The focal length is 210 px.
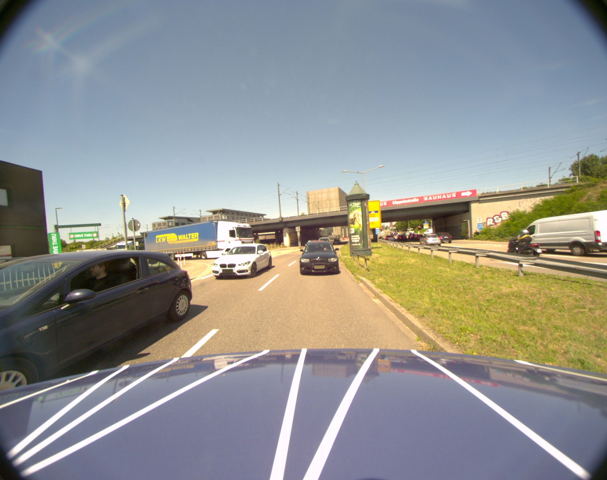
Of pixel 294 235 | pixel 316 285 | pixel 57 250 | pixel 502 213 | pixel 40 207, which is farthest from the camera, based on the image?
pixel 294 235

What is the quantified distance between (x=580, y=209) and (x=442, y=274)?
95.3 feet

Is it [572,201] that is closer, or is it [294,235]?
[572,201]

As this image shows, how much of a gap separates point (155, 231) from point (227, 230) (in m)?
12.5

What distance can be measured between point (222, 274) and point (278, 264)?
230 inches

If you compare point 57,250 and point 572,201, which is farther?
point 572,201

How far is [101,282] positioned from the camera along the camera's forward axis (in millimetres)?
3224

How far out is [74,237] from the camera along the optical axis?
41.1ft

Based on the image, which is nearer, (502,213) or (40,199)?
(40,199)

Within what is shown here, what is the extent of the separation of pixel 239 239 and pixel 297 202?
4036 centimetres

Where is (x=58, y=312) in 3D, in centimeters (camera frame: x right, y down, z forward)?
(-260, 74, 225)

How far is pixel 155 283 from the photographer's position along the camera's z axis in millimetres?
3687

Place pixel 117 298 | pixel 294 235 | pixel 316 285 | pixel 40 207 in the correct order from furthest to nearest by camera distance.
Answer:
pixel 294 235 > pixel 40 207 > pixel 316 285 > pixel 117 298

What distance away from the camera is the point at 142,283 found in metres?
3.55

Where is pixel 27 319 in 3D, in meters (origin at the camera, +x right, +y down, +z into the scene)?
(-2.70, 0.75, 2.08)

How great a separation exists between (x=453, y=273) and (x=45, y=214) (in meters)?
24.9

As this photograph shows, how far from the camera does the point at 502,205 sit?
31.4 meters

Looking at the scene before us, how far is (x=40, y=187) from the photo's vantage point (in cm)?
1461

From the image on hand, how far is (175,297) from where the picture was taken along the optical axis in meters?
4.11

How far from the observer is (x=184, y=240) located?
2465 centimetres

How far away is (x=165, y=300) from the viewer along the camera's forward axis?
3.82 metres

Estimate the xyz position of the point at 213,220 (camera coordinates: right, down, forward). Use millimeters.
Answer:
(-9549, -2241, 22377)

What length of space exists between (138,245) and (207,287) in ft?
192
